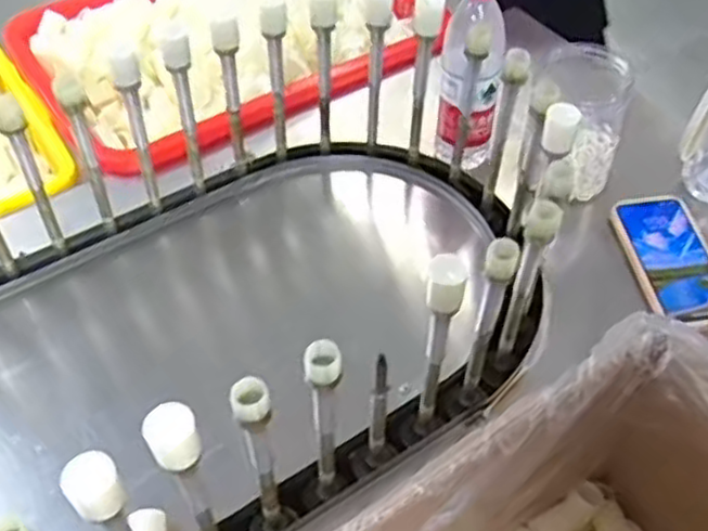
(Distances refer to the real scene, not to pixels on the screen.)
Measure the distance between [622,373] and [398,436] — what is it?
0.235m

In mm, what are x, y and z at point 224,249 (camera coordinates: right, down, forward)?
(-152, -19, 941)

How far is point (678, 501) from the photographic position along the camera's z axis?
61.7 centimetres

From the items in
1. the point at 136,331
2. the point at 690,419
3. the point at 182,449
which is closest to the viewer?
the point at 182,449

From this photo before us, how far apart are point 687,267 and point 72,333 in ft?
2.141

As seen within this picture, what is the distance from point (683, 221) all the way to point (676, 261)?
4.9cm

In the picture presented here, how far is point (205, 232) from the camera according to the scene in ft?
2.973

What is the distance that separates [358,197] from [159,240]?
0.245 metres

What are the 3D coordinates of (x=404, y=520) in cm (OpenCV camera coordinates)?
(3.0, 15.0, 46.8)

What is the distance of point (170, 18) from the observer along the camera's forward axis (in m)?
1.042

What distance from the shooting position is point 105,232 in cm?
81.1

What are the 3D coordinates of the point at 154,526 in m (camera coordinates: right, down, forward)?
(-0.154, 0.202, 0.620)

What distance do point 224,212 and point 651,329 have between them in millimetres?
512

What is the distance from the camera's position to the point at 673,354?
52.7 cm

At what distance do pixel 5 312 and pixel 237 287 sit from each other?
27.9 cm

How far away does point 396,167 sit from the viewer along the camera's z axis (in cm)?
87.4

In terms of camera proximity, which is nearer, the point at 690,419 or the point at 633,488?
the point at 690,419

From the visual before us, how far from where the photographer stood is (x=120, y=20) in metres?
1.064

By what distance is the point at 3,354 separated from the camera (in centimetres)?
81.7

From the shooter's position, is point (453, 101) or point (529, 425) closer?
point (529, 425)

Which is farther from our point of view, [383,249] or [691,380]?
[383,249]

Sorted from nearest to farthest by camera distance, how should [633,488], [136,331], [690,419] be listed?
1. [690,419]
2. [633,488]
3. [136,331]

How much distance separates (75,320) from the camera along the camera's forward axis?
0.864 m
